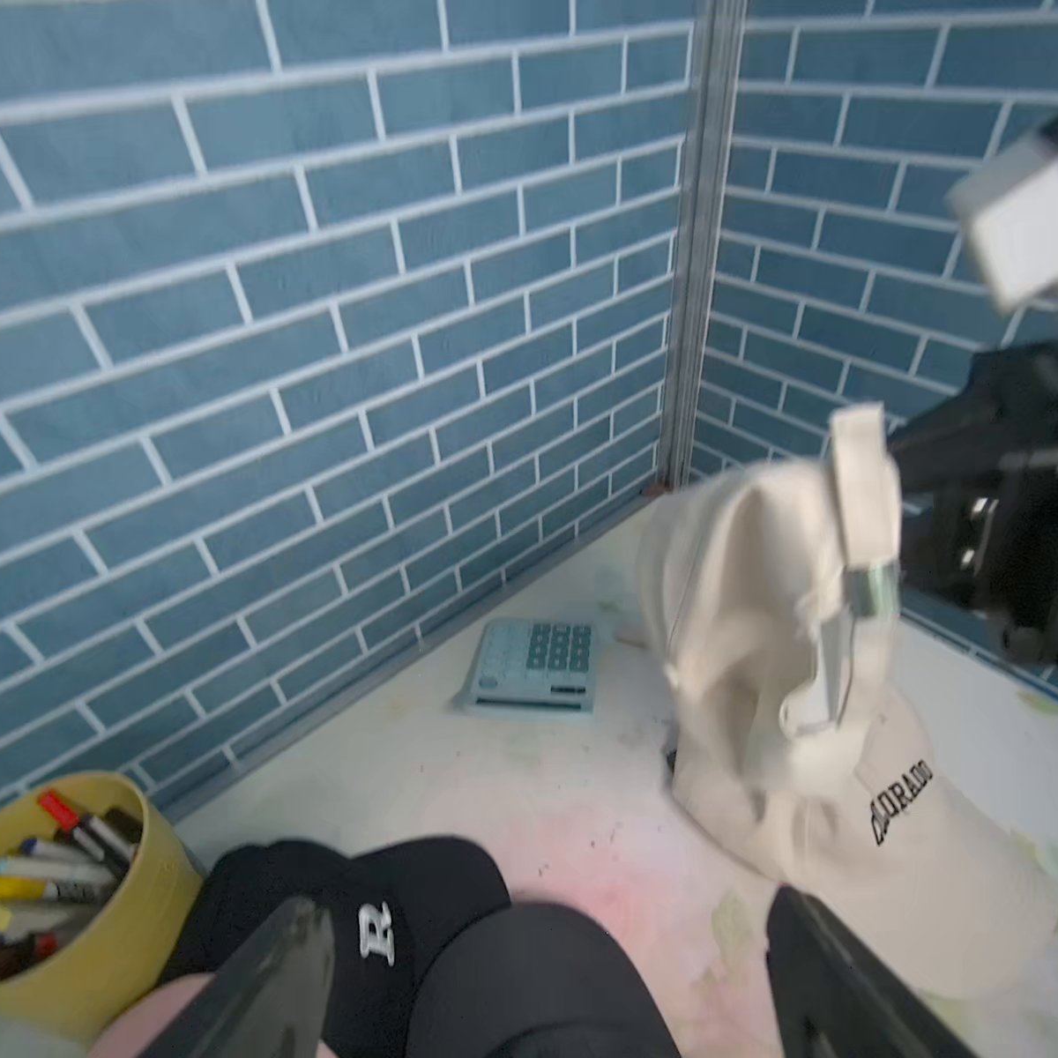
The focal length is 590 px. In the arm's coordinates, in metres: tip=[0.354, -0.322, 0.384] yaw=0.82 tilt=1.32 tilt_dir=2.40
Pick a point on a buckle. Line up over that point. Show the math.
Buckle: pixel (877, 584)
Going straight down, the gripper lands: below the picture
Gap right in the picture ~ 0.114 m
Gap up in the picture ~ 0.113 m
Picture right, in the arm's axes = (cos(yaw), sin(yaw)) = (cos(0.82), sin(0.82)) = (0.682, 0.731)
Picture up, in the arm's axes = (-sin(yaw), cos(yaw)) = (-0.731, 0.682)
Move = gap right * picture right + gap up * picture up = 0.114 * (0.682, 0.731) + 0.113 * (-0.731, 0.682) = (-0.005, 0.160) m
Goal = tip + move = (0.354, -0.322) + (-0.005, 0.160) = (0.349, -0.162) m
Length of the move = sqrt((-0.005)**2 + 0.160**2) = 0.160 m
Lined up already (within 0.02 m)? 0.160 >= 0.02, so no
